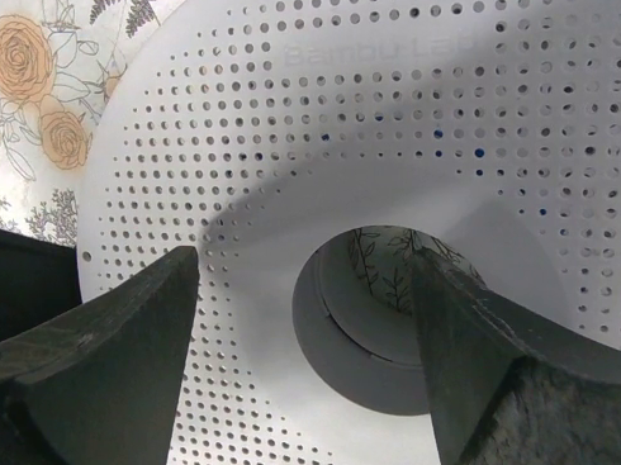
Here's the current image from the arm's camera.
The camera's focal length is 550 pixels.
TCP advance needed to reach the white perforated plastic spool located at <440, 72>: 0.020 metres
